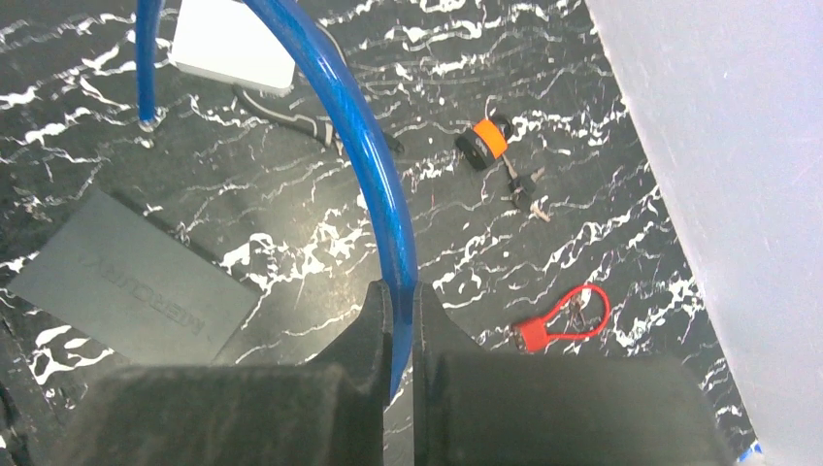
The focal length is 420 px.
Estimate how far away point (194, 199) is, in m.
0.388
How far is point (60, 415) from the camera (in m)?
0.346
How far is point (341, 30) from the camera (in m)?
0.444
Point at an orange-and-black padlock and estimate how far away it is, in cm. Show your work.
Location: (481, 141)
Endpoints: (476, 124), (500, 155)
Span in the image = √((500 − 476)² + (155 − 124)²) = 39 px
Physical span ≈ 4.3 cm
Distance from the camera = focal length × physical span ÷ span in the image = 420 × 4.3 ÷ 39 = 46.3 cm
